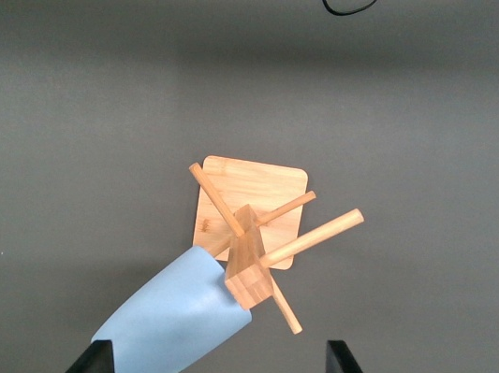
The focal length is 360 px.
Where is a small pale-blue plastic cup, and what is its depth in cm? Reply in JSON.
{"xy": [184, 312], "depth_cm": 25.6}
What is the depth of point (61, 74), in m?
0.553
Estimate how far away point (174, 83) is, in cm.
55.4
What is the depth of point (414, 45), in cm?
54.3
